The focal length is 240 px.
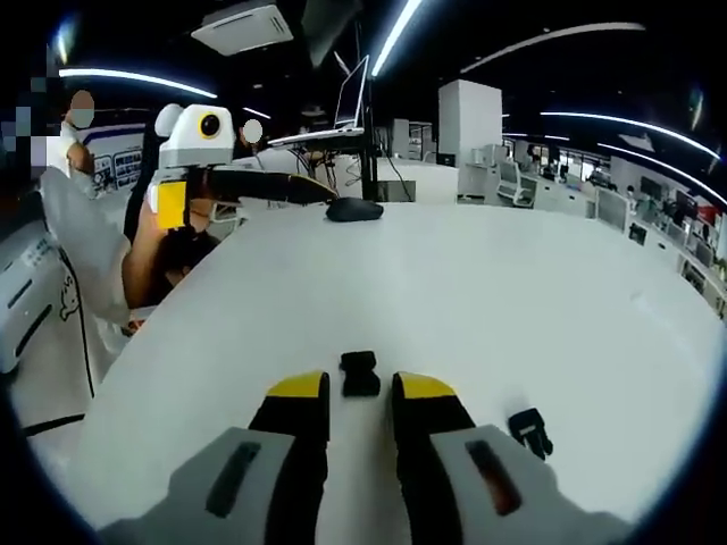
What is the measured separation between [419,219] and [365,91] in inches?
17.87

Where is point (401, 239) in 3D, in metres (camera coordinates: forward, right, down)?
(0.331, 0.054, -0.046)

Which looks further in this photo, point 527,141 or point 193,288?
point 527,141

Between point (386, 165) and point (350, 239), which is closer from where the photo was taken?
point (350, 239)

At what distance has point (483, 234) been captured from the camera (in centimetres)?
35.3

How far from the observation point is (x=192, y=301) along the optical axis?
19.8 cm

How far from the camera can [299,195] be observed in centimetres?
22.1

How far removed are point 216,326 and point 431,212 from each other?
1.399ft

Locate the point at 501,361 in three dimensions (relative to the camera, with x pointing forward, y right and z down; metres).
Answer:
(0.133, 0.093, 0.060)

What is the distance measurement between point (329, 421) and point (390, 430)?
3.1 centimetres

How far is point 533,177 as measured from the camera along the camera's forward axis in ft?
7.767

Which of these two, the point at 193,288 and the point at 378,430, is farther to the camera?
the point at 193,288

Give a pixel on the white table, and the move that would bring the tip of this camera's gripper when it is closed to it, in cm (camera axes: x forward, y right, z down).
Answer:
[511,295], offset (7.2, 13.3, -3.2)

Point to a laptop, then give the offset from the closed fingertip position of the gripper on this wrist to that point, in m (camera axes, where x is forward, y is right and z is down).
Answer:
(350, 97), offset (0.510, -0.052, -0.633)

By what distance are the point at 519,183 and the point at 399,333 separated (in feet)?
10.495

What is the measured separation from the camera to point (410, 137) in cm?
480.0

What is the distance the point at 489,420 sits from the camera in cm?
9.7

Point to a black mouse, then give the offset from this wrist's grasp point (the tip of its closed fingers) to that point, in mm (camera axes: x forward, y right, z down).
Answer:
[354,209], offset (283, -25, -165)

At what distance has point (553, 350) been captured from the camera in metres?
0.132

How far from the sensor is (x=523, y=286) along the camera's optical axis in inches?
8.36
